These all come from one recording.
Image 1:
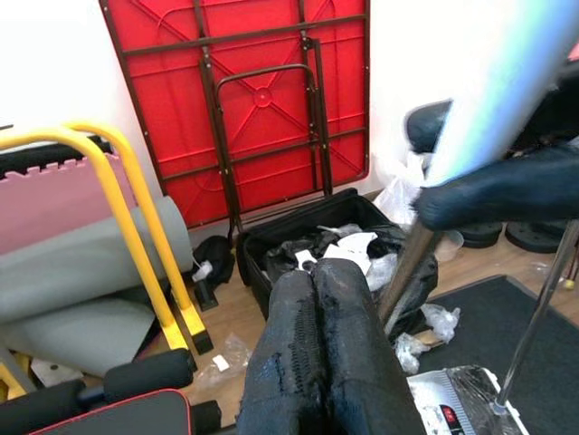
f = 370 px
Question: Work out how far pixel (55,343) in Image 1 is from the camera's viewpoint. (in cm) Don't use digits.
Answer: Ninety-three centimetres.

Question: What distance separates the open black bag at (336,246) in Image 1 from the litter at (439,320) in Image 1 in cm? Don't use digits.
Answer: Thirty-five centimetres.

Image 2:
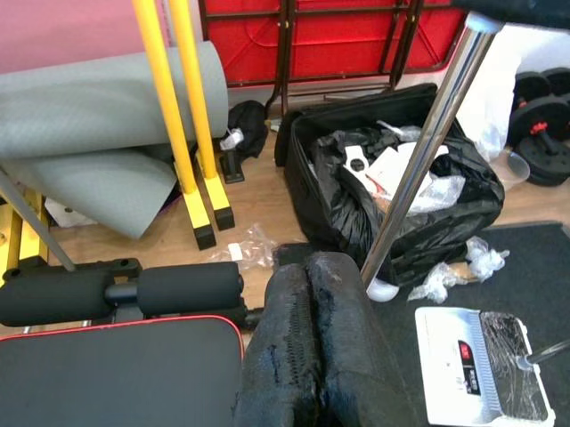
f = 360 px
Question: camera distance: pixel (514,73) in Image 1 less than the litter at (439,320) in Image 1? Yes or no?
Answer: Yes.

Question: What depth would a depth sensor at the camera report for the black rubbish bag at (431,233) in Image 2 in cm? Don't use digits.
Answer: Eighty-six centimetres.

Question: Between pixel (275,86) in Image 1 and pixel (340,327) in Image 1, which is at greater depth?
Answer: Pixel (275,86) in Image 1.

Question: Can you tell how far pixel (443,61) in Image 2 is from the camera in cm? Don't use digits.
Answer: One hundred nineteen centimetres.

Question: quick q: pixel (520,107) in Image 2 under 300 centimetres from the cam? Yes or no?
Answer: Yes.

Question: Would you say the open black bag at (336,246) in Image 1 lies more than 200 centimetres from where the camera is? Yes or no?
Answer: No.

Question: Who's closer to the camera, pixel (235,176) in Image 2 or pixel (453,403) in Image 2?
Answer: Pixel (453,403) in Image 2.

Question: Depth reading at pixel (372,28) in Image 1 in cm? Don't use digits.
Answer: One hundred twenty-nine centimetres.

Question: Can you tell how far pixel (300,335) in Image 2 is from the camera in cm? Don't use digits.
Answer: Seven centimetres.

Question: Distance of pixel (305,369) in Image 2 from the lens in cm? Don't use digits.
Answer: Six centimetres.

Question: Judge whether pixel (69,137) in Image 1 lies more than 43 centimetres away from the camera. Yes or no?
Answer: Yes.

